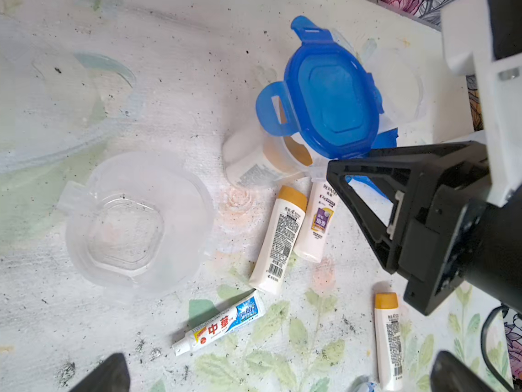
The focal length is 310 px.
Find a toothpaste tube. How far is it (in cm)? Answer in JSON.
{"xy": [249, 310], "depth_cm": 34.1}
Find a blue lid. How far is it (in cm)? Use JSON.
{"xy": [328, 96], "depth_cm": 22.3}
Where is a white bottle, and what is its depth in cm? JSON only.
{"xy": [389, 342], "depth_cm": 42.3}
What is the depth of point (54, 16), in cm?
29.0
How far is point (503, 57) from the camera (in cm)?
13.1
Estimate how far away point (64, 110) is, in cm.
28.3
